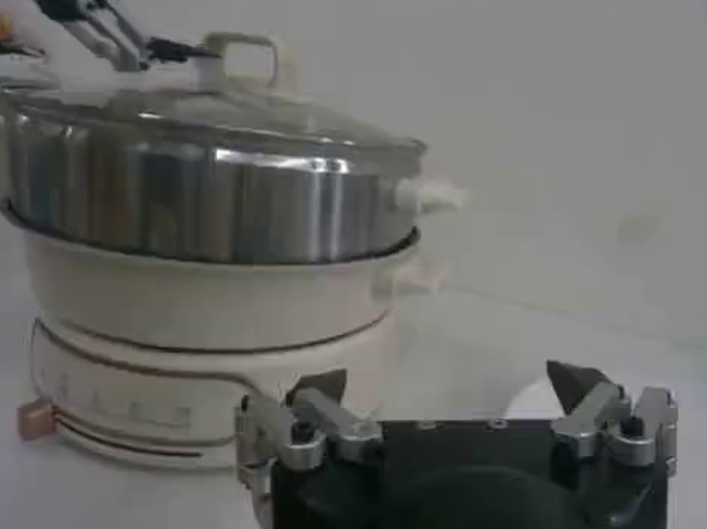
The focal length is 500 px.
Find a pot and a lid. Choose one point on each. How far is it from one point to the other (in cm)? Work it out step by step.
Pot: pixel (202, 172), depth ≈ 25.7 cm
Lid: pixel (340, 137), depth ≈ 29.6 cm
Difference across the image ≈ 7.1 cm
Depth difference = 29.6 - 25.7 = 3.9 cm
Total distance = sqrt(difference across the image^2 + depth difference^2) = sqrt(7.1^2 + 3.9^2) = 8.1 cm
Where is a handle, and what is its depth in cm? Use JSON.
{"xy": [219, 40], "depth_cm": 36.3}
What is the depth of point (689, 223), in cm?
64.8
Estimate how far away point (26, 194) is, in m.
0.274
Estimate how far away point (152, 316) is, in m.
0.279
